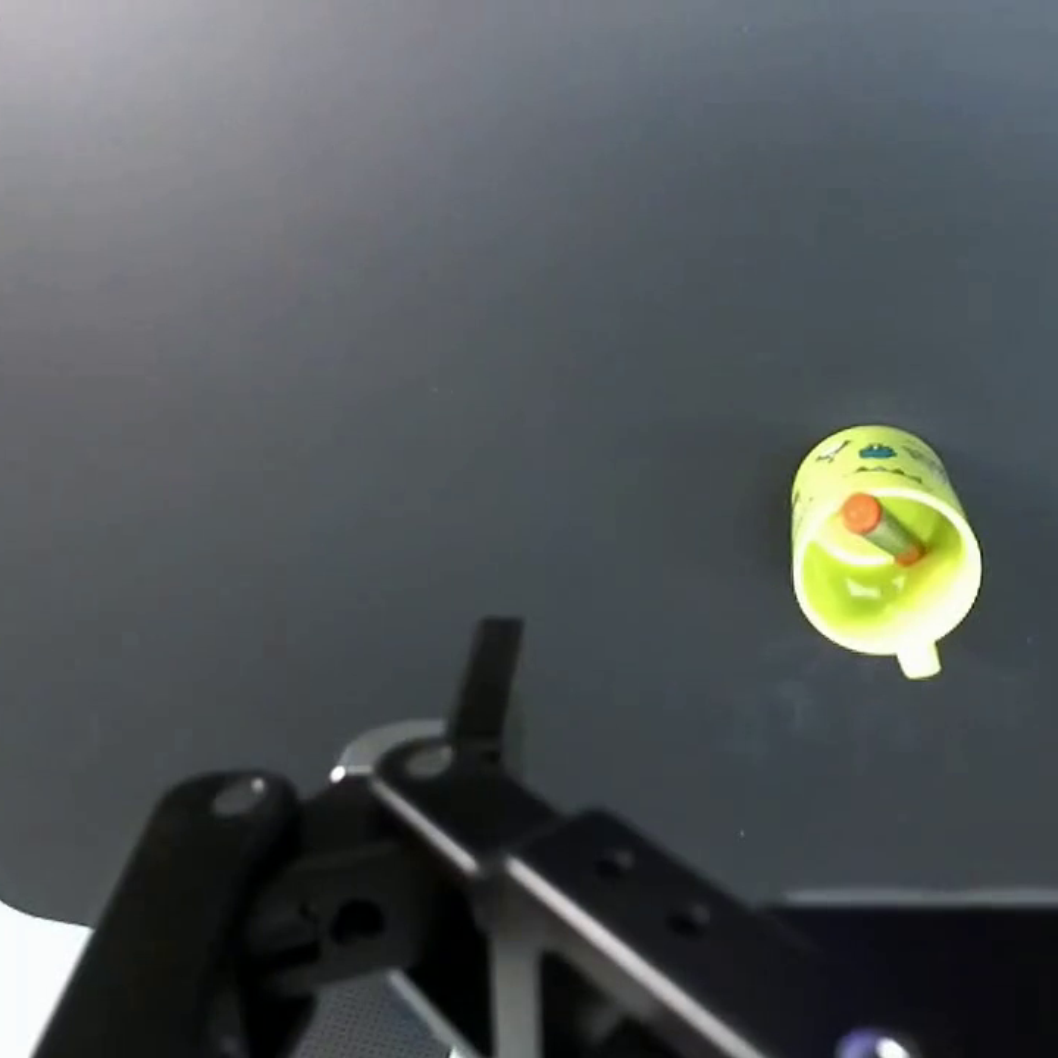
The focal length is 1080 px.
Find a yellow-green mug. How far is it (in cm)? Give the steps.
Pixel: (888, 600)
Endpoints: (836, 643), (928, 447)
Span in pixels = sqrt((928 - 836)^2 + (643 - 447)^2) = 217 px
True span ≈ 11.1 cm
Distance from the camera = focal length * true span / span in pixels = 1080 * 11.1 / 217 = 55.2 cm
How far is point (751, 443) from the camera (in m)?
0.590
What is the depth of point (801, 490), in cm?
56.4
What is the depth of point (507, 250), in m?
0.562
